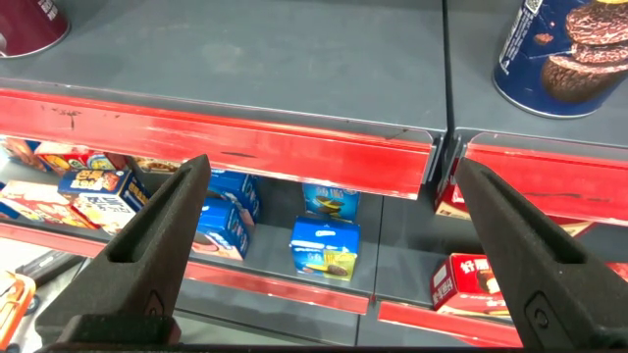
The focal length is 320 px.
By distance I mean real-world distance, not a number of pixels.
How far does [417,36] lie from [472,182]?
0.176 m

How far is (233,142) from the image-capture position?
221 millimetres

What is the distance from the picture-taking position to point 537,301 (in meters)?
0.080

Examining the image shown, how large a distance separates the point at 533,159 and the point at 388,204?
43.4 centimetres

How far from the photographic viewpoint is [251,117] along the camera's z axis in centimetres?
21.4

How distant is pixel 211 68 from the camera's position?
24.1 centimetres

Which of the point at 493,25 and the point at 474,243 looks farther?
the point at 474,243

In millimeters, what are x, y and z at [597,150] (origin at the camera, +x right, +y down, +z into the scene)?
(158, -15, 175)

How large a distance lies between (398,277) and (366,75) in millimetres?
411

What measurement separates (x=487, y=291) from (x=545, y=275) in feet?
1.317

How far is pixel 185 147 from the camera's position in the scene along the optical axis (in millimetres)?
233

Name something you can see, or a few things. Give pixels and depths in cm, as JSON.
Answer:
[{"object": "red box", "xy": [471, 279], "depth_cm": 42.6}]

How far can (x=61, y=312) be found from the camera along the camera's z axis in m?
0.064

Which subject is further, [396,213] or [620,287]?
[396,213]

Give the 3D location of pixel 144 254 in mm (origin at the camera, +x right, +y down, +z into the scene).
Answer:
(-40, 19, 78)

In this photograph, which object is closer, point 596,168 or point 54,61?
point 596,168

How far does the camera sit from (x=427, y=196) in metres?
0.612

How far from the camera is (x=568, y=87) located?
0.172 metres
